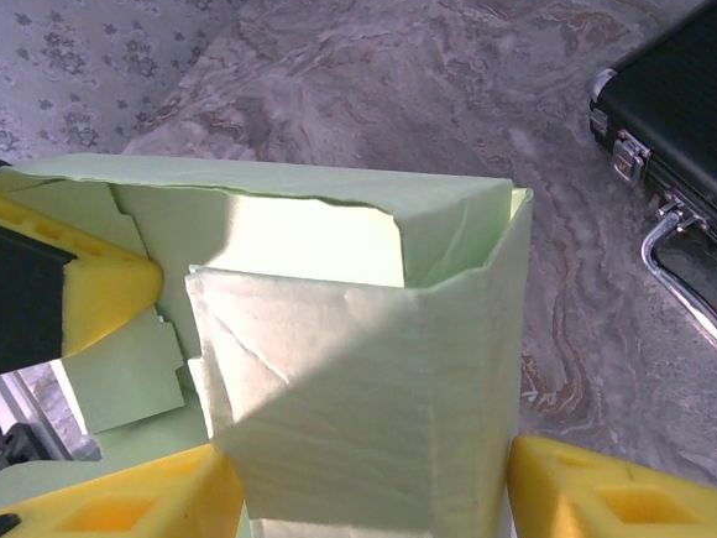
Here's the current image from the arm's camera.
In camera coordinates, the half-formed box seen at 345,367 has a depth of 7.1 centimeters.
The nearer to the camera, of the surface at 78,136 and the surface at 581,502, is the surface at 581,502.
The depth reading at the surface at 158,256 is 17.8 centimeters.
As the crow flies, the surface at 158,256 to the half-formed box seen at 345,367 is 13.0 centimeters.
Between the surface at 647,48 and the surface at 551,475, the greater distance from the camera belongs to the surface at 647,48.
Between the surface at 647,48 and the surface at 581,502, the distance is 33.5 centimeters.
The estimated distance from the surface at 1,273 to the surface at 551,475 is 15.4 centimeters.
